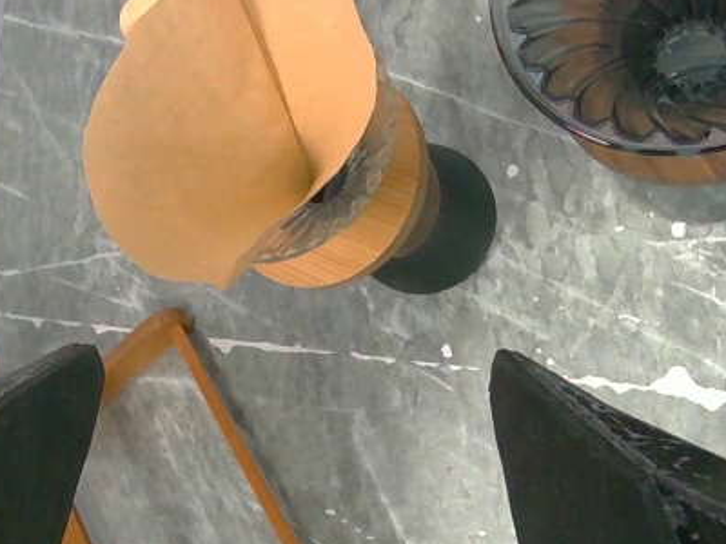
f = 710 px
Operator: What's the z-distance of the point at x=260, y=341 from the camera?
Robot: 48.4 centimetres.
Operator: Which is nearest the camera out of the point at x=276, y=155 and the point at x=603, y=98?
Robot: The point at x=603, y=98.
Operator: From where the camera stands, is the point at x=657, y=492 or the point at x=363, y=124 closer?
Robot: The point at x=657, y=492.
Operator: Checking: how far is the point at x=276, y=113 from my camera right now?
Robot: 28.1 centimetres.
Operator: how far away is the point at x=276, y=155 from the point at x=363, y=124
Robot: 8.6 centimetres.
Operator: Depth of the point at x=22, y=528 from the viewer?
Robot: 11.8 centimetres.
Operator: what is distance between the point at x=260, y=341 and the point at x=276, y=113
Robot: 23.3 centimetres.
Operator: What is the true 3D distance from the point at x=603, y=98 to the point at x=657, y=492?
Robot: 16.8 centimetres.
